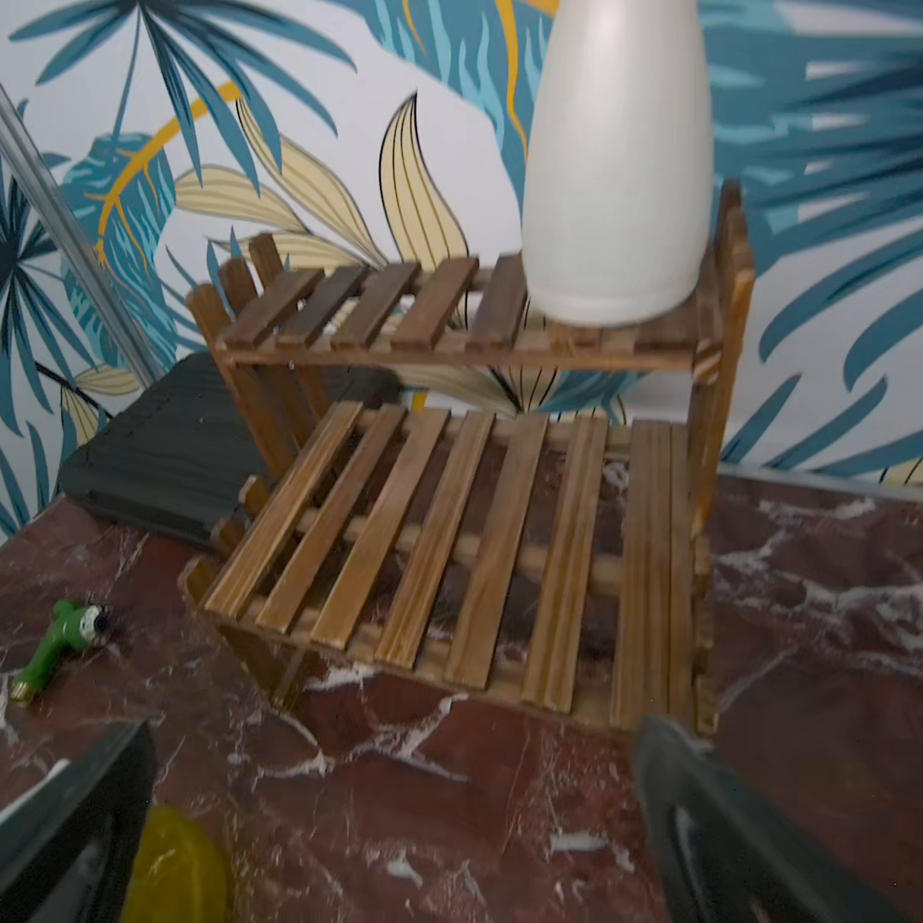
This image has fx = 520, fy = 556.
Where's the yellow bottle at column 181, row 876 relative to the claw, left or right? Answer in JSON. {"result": "left"}
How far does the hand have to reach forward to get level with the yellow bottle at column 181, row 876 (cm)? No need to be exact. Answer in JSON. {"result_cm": 13}
